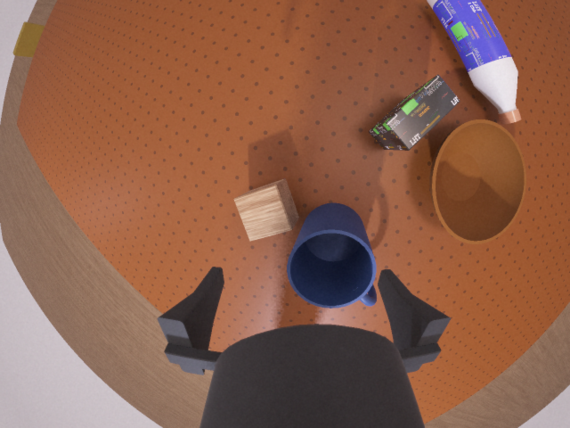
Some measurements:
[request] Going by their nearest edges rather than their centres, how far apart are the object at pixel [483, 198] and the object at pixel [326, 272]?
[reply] 7.7 cm
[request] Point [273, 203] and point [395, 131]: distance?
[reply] 14.0 cm
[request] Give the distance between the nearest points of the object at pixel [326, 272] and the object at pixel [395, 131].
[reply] 8.1 cm
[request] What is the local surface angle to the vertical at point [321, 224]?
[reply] 0 degrees
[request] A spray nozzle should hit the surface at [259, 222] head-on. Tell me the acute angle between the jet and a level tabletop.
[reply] 90 degrees
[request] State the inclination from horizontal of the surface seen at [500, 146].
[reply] 64 degrees
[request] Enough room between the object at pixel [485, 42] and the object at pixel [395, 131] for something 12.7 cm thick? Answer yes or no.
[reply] No
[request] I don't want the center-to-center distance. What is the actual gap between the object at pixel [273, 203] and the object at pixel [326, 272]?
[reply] 0.8 cm
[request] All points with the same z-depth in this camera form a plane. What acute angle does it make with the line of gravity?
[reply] 71 degrees
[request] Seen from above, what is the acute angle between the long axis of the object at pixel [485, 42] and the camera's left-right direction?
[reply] 65 degrees
